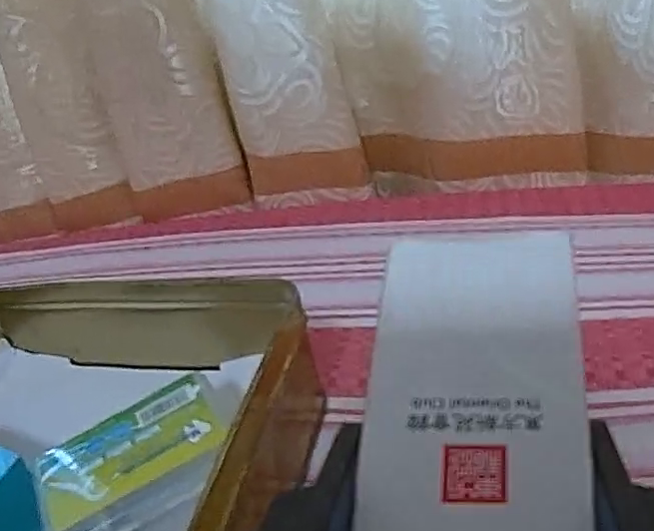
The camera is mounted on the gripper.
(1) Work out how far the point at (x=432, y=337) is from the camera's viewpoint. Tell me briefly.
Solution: The depth of the point at (x=432, y=337) is 0.114 m.
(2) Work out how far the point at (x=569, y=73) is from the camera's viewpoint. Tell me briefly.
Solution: The depth of the point at (x=569, y=73) is 0.370 m.
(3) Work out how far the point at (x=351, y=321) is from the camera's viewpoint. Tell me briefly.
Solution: The depth of the point at (x=351, y=321) is 0.305 m.
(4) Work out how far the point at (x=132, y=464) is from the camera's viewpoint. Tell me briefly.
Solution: The depth of the point at (x=132, y=464) is 0.187 m.
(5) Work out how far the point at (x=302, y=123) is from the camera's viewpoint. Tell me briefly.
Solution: The depth of the point at (x=302, y=123) is 0.414 m.
